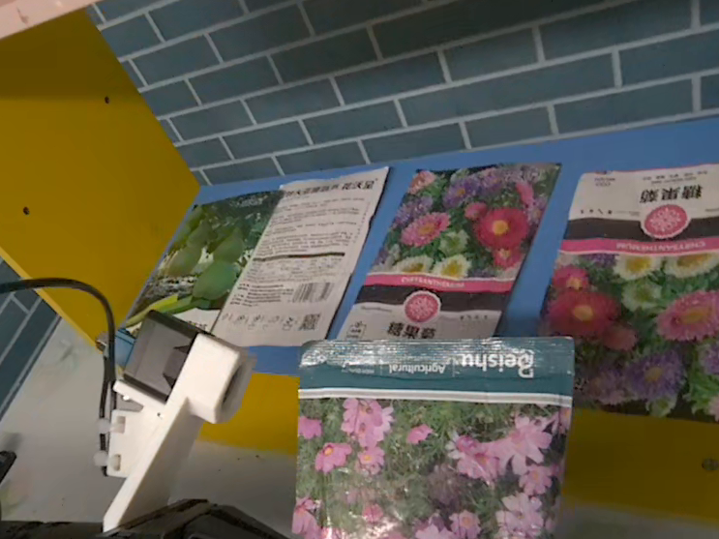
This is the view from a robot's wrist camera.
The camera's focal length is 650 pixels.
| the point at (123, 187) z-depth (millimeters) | 584 |
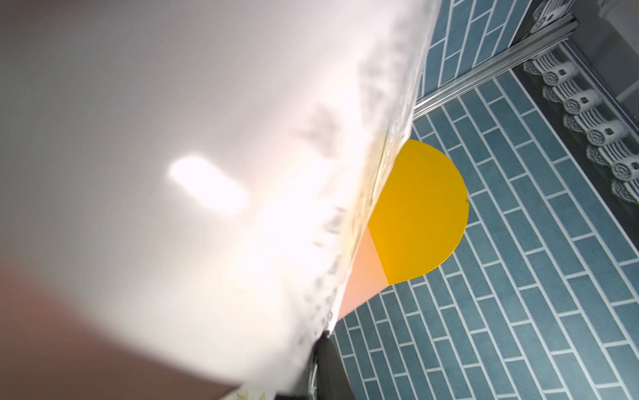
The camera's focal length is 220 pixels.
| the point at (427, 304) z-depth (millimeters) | 568 |
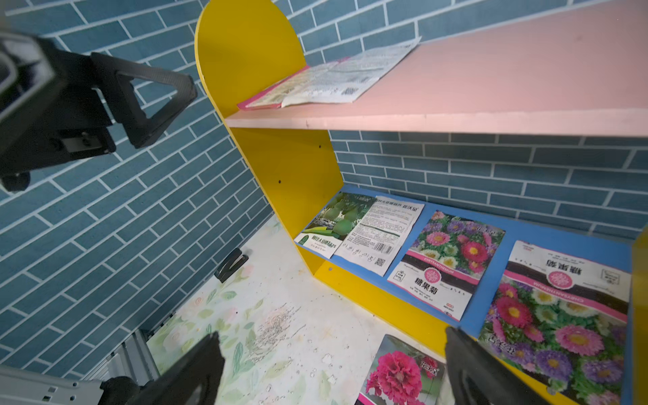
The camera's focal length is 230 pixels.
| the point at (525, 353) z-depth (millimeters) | 259 |
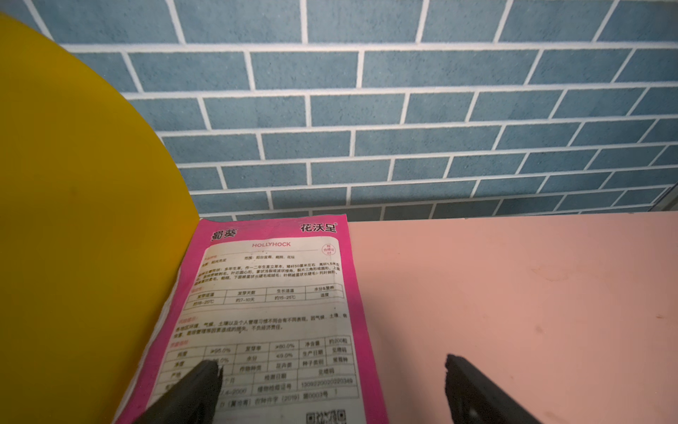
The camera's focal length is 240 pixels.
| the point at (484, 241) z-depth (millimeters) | 181 |
